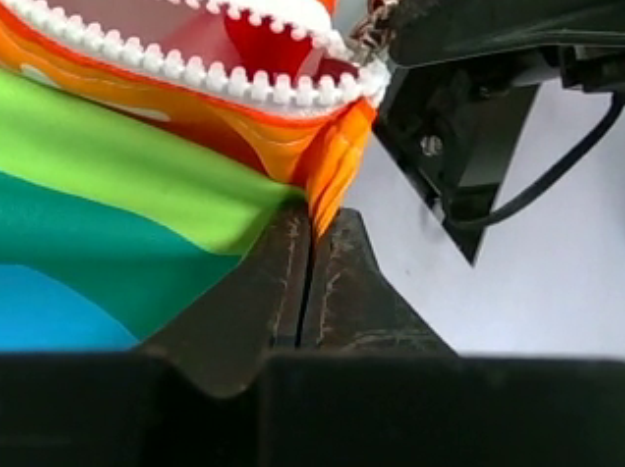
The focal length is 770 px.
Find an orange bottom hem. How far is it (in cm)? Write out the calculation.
Location: (335, 154)
Endpoints: (309, 206), (360, 102)
Span in pixels = √((360 - 309)² + (206 - 102)²) = 116 px
Physical span ≈ 2.0 cm
Distance = focal length × physical span / span in pixels = 770 × 2.0 / 116 = 13.3 cm
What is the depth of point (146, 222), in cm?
14.6
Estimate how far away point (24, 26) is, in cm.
13.4
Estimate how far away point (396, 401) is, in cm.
3.3
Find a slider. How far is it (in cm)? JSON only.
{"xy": [374, 26], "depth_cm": 13.4}
